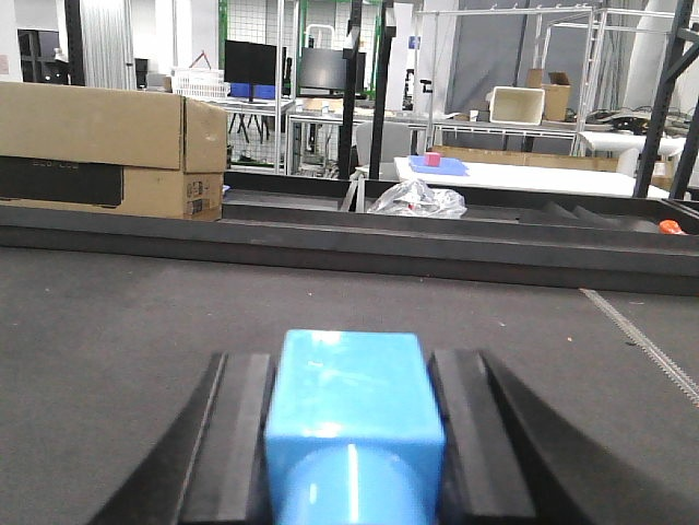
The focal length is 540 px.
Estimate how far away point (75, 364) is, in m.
0.650
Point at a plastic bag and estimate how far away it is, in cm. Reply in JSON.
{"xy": [411, 197], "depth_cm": 169.6}
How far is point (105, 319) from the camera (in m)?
0.760
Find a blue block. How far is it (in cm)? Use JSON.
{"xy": [355, 434], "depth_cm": 8.6}
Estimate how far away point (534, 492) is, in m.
0.078
